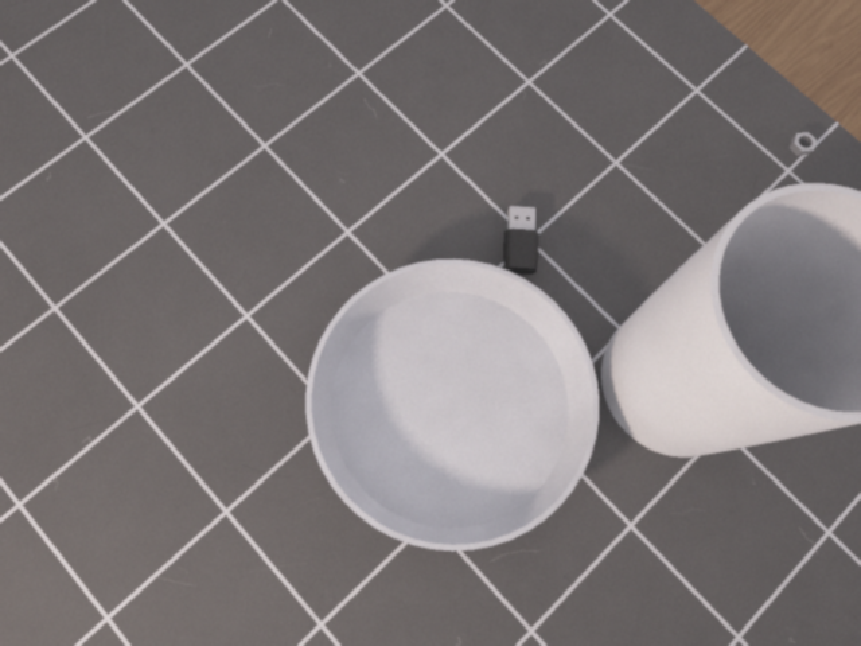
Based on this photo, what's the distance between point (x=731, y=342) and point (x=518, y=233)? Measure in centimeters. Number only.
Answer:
14
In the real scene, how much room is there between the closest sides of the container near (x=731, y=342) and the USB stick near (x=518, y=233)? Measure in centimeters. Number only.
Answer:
4
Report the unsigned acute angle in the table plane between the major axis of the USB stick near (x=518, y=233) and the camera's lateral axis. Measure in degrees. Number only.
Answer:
87
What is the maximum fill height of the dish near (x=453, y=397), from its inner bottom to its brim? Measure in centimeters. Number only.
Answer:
2
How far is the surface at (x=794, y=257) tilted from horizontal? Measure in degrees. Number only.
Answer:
90
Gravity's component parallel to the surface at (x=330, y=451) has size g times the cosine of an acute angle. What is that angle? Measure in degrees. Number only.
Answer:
18
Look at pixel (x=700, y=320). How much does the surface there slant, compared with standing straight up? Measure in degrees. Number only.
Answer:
0
